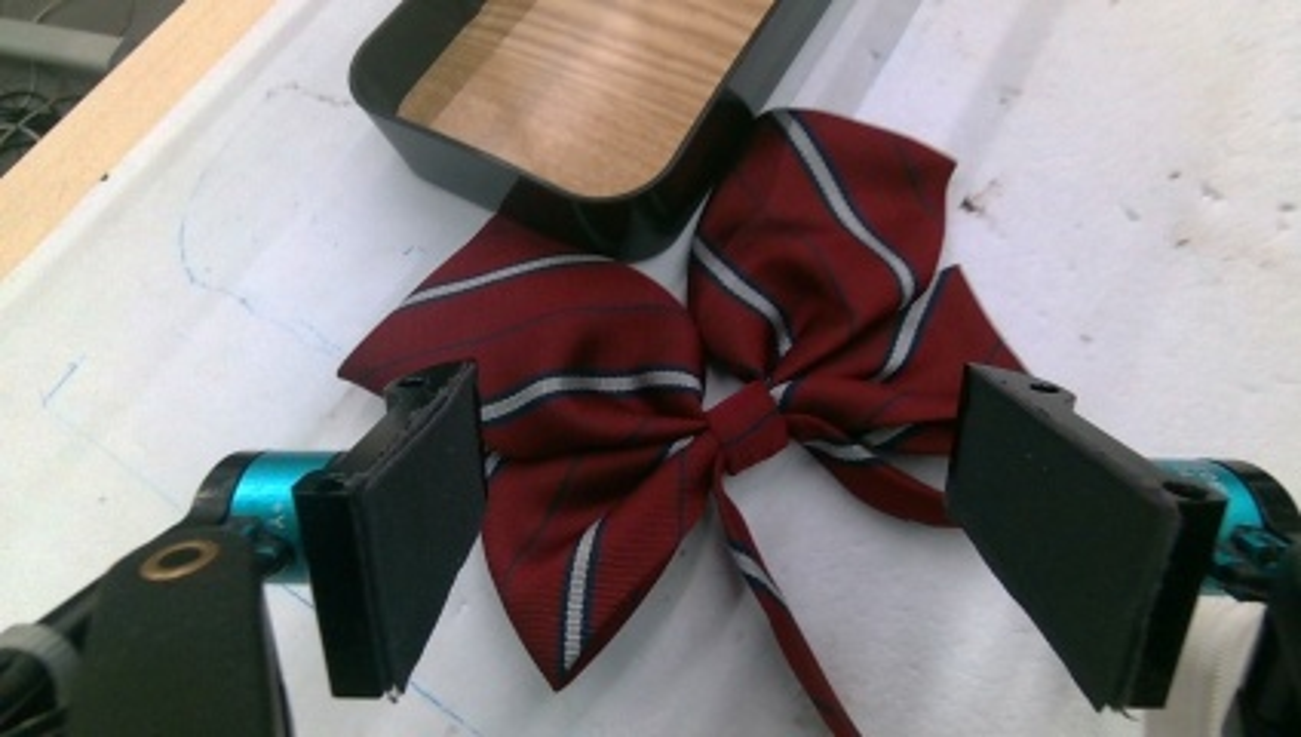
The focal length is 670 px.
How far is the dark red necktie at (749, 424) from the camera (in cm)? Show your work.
Physical size ≈ 13.0 cm
Edge pixels: (501, 592), (961, 282)
Apparent size = √((961 − 501)² + (592 − 282)²) = 555 px
Depth = focal length × physical size / apparent size = 670 × 13.0 / 555 = 15.7 cm
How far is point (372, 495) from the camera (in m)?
0.067
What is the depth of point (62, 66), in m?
1.166
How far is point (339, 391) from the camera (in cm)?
17.9
